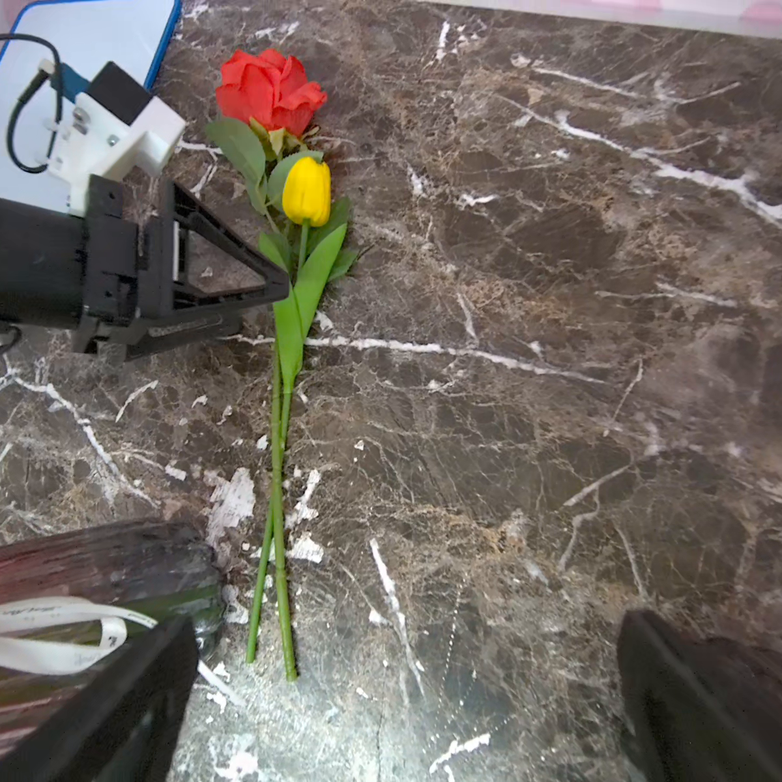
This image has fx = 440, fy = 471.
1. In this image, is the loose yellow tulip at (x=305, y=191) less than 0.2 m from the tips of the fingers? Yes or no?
no
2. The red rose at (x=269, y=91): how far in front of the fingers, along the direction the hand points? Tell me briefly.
Approximately 0.329 m.
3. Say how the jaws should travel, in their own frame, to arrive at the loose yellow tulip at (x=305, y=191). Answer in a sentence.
The gripper should go 0.071 m left, 0.068 m up and 0.284 m forward.
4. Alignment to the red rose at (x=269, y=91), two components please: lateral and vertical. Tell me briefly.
Shift it 0.102 m left and 0.130 m up.
